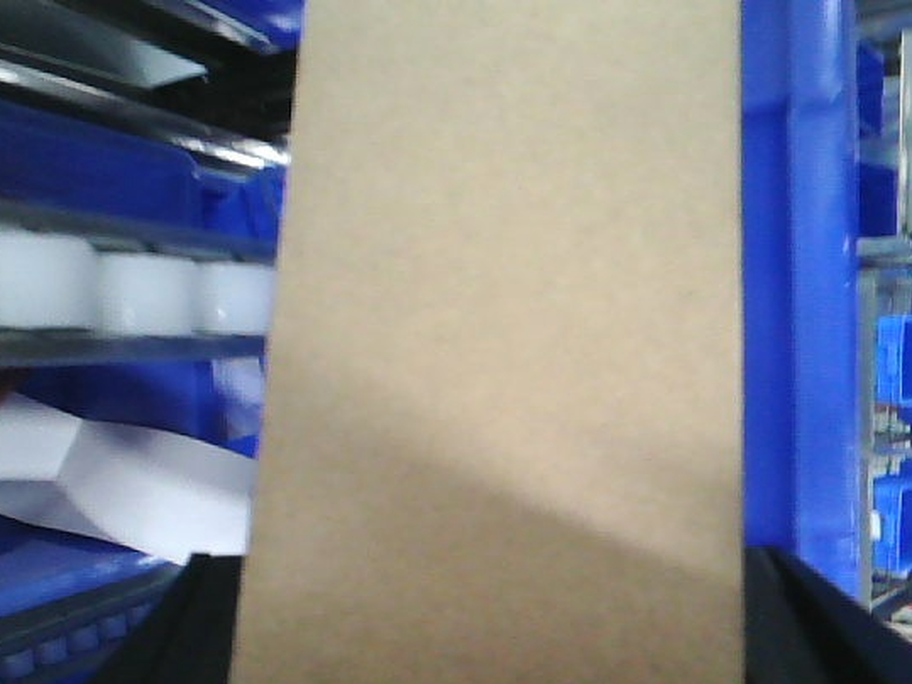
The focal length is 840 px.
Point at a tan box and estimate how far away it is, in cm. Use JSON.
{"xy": [501, 339], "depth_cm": 8.9}
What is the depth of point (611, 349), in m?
0.088
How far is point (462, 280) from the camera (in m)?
0.090
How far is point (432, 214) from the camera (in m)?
0.091
